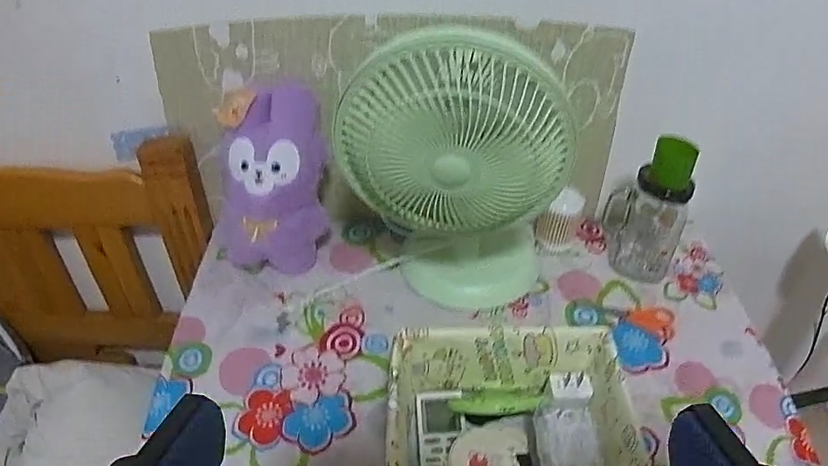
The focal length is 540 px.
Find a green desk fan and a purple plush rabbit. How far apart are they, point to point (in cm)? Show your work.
Green desk fan: at (453, 125), depth: about 42.7 cm
Purple plush rabbit: at (273, 149), depth: about 59.5 cm
Gap across the image: about 20.5 cm
Depth gap = 59.5 - 42.7 = 16.8 cm
Distance = sqrt(gap across the image^2 + depth gap^2) = sqrt(20.5^2 + 16.8^2) = 26.5 cm
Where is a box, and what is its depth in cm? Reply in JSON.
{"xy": [429, 358], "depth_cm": 48.3}
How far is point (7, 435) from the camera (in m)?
0.571
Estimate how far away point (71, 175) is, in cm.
62.5
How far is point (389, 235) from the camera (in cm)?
72.2
